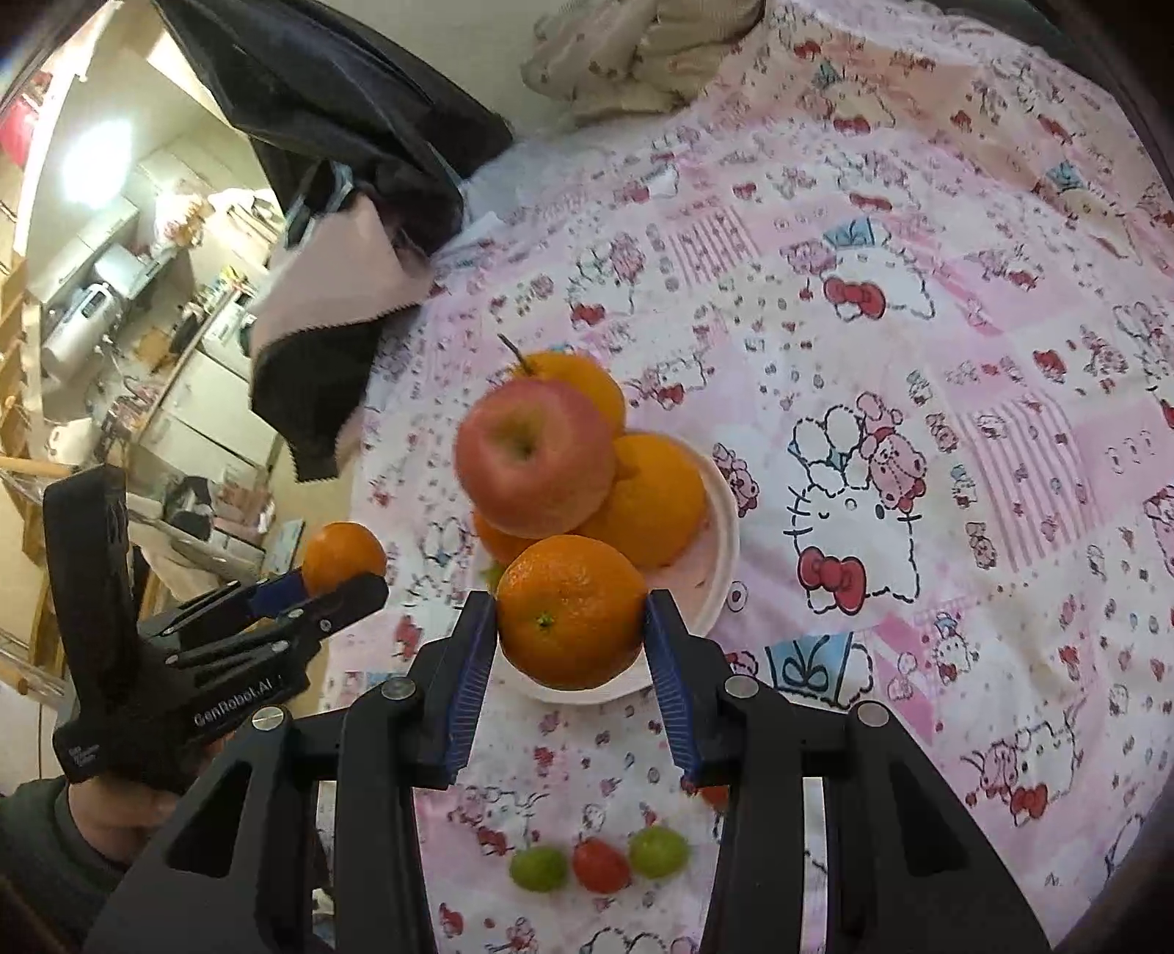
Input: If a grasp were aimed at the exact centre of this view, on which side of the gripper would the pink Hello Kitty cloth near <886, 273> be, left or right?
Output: right
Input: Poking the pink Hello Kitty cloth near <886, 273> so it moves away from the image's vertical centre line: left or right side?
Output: left
